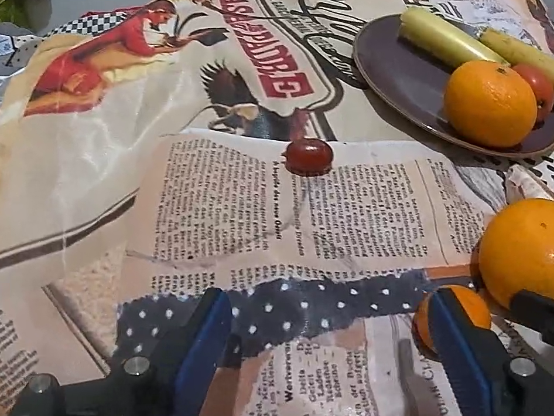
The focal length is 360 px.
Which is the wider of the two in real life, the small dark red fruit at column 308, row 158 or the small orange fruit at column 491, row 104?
small orange fruit
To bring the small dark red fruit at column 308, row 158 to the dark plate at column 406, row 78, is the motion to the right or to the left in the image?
right
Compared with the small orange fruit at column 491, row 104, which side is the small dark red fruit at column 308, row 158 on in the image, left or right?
left
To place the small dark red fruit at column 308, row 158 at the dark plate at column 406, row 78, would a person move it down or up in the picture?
up
